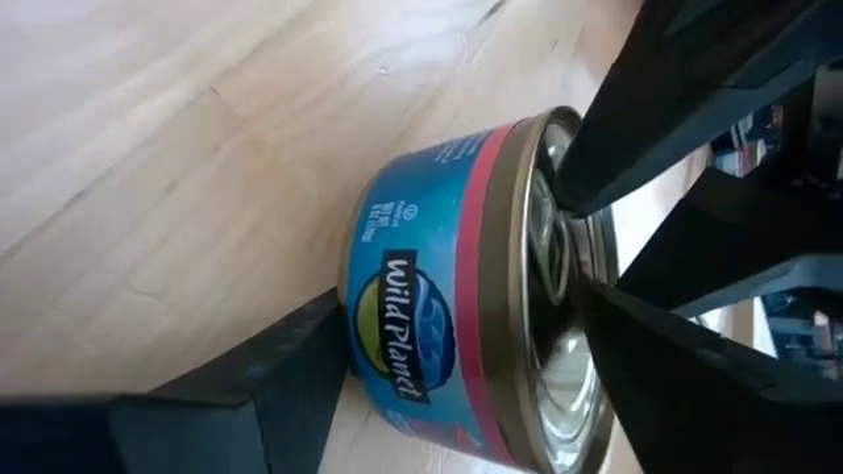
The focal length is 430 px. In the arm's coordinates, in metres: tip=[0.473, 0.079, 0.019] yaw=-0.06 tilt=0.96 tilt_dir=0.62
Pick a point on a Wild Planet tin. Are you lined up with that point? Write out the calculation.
Wild Planet tin: pixel (453, 310)
Spot straight below the gripper: (461, 311)
Error right in the image ≈ -0.025 m
Error up in the image ≈ -0.001 m
Image right, in the arm's axes = (cos(yaw), sin(yaw)) = (cos(-0.06), sin(-0.06)) = (0.998, -0.060)
Image up, in the arm's axes = (-sin(yaw), cos(yaw)) = (0.060, 0.998)
Move = error right × image right + error up × image up = -0.025 × (0.998, -0.060) + (-0.001) × (0.060, 0.998) = (-0.025, 0.001) m
Goal = tip + move = (0.473, 0.079) + (-0.025, 0.001) = (0.448, 0.080) m
Distance to move = √((-0.025)² + 0.001²) = 0.025 m
Lined up (within 0.02 m)? 0.025 ≥ 0.02, so no
